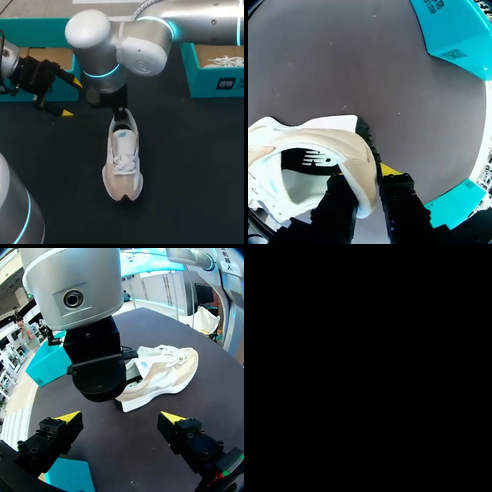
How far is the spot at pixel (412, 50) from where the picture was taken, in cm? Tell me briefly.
Estimated at 14.9 cm.
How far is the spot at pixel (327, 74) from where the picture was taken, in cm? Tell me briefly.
Estimated at 13.9 cm.
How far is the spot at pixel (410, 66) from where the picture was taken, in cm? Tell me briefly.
Estimated at 15.4 cm.
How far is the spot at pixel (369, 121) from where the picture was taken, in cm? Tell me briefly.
Estimated at 16.1 cm.
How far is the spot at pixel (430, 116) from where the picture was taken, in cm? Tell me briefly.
Estimated at 17.7 cm.
